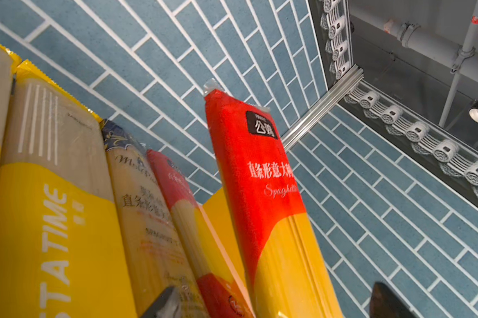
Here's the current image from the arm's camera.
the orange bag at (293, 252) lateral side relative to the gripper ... Right.
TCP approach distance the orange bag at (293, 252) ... 5.1 centimetres.
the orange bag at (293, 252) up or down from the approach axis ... Down.
